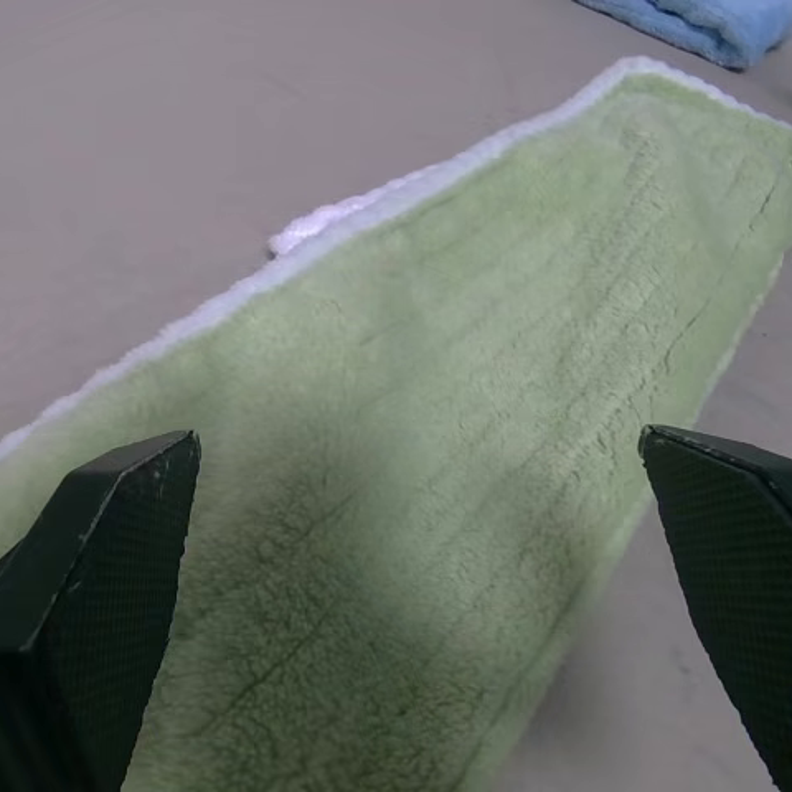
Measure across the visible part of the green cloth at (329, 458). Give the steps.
Actual size: about 10.5 cm
Endpoints: (222, 294), (515, 741)
Size in pixels = sqrt((515 - 222)^2 + (741 - 294)^2) = 534 px
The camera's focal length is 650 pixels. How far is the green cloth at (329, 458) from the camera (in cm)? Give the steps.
Depth = focal length * actual size / size in pixels = 650 * 10.5 / 534 = 12.8 cm
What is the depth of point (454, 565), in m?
0.12
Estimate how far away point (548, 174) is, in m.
0.20
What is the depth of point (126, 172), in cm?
21.2
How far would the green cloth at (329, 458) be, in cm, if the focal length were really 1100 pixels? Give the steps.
Depth = focal length * actual size / size in pixels = 1100 * 10.5 / 534 = 21.6 cm
